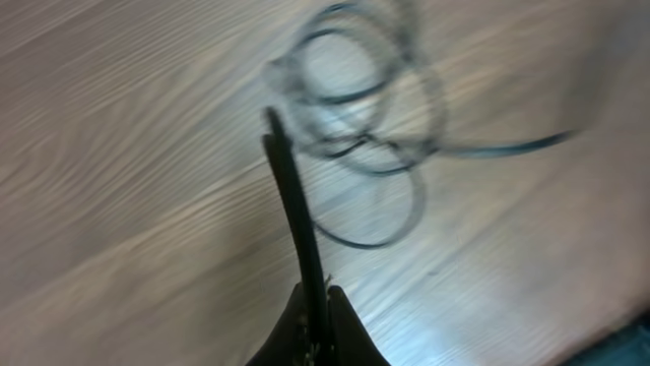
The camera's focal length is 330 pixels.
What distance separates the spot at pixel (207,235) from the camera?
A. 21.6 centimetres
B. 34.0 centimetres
B. 34.0 centimetres

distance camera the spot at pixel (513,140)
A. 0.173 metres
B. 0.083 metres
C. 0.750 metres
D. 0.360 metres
D. 0.360 metres

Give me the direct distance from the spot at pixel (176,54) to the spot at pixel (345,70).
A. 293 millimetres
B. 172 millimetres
B. 172 millimetres

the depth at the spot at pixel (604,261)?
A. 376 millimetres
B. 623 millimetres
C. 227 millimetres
A. 376 millimetres

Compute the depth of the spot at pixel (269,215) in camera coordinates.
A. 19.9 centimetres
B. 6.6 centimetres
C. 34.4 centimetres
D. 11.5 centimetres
C. 34.4 centimetres

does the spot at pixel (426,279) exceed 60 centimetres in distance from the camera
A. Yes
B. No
B. No

